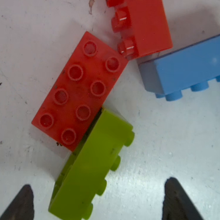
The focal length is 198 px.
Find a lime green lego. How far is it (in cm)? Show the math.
Pixel: (91, 169)
Opposite edges: (61, 219), (119, 116)
Size in the image = √((119 - 61)² + (219 - 116)²) = 118 px
Real size ≈ 6.5 cm
Distance from the camera = focal length · real size / size in the image = 198 · 6.5 / 118 = 10.9 cm
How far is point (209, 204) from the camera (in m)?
0.143
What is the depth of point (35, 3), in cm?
13.8
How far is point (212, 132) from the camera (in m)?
0.141
